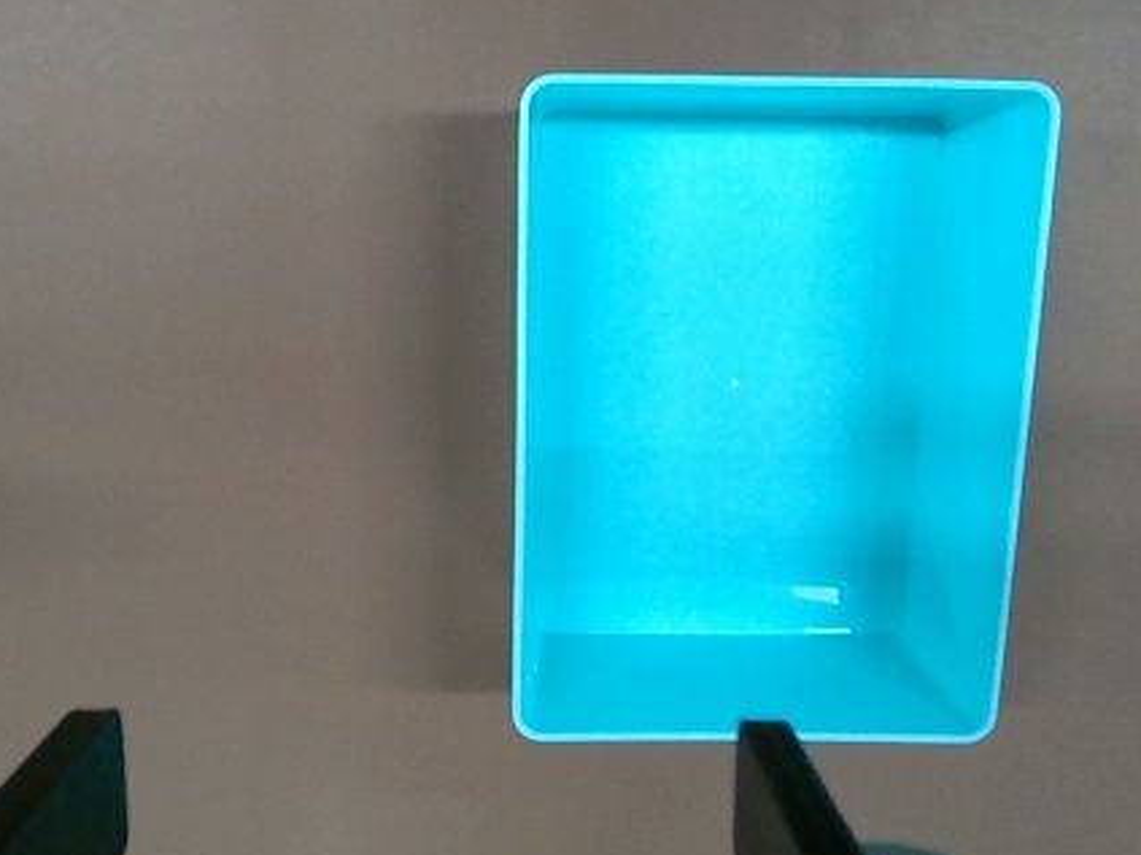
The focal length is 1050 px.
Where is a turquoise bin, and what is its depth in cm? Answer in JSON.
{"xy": [780, 273], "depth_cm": 57.2}
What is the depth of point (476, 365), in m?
0.58
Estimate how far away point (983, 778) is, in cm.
62.9
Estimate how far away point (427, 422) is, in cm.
58.9
